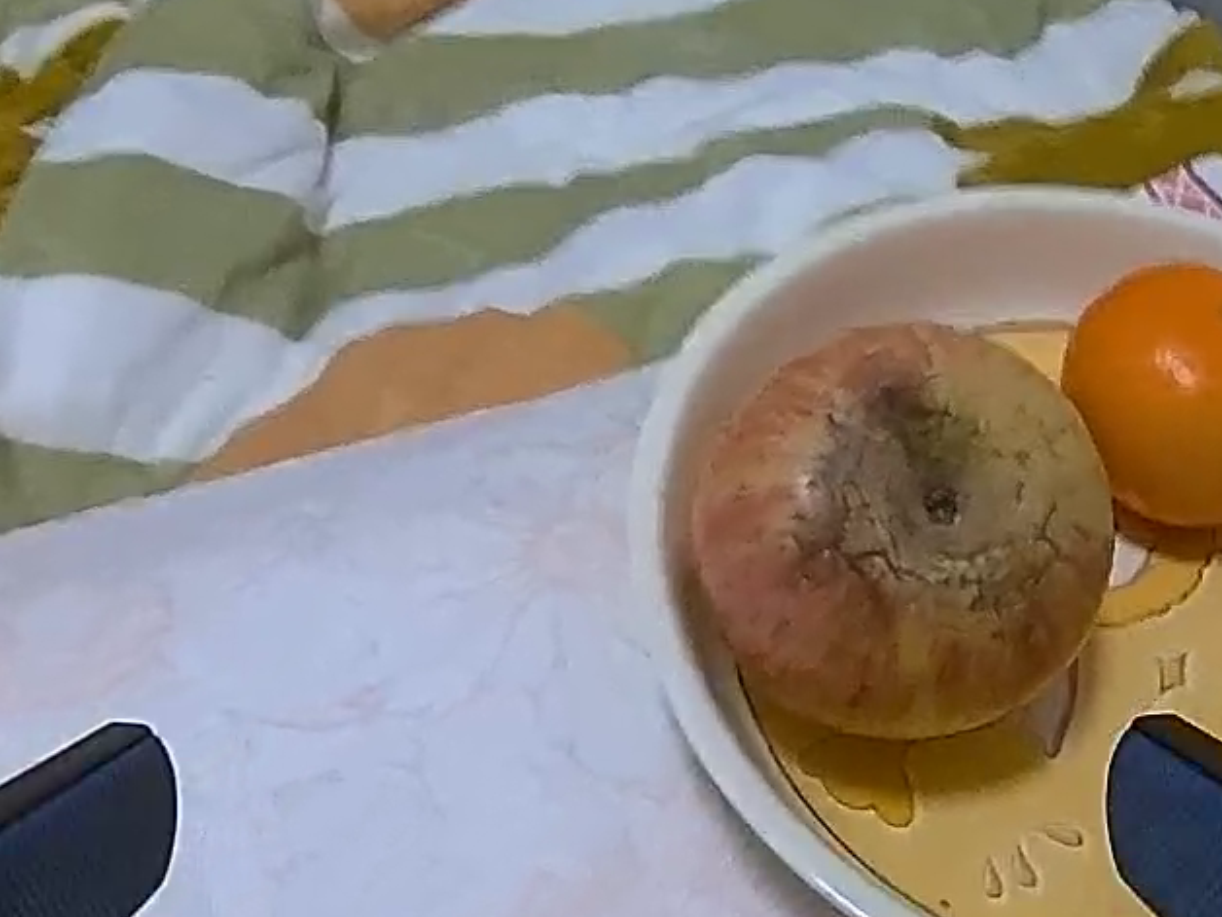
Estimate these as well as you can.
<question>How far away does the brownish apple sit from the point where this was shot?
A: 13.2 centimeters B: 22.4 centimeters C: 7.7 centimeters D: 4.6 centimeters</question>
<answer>B: 22.4 centimeters</answer>
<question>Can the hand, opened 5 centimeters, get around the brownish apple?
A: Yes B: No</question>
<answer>B: No</answer>
